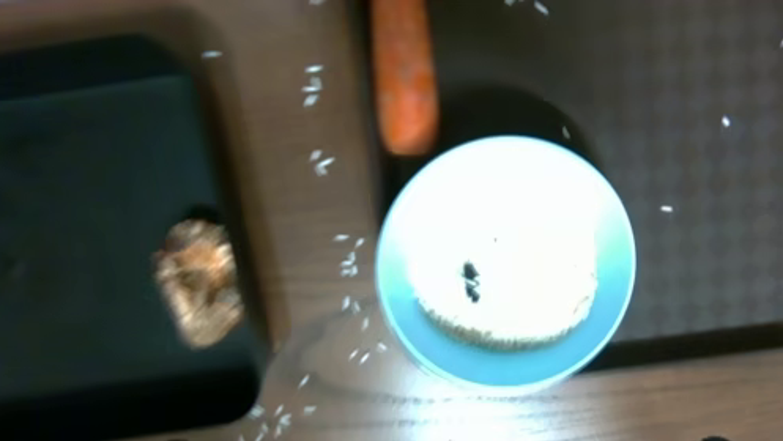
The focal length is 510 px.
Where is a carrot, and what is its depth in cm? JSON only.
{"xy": [402, 41], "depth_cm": 23.6}
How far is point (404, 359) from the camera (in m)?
0.295
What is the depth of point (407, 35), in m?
0.236
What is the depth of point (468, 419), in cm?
30.3
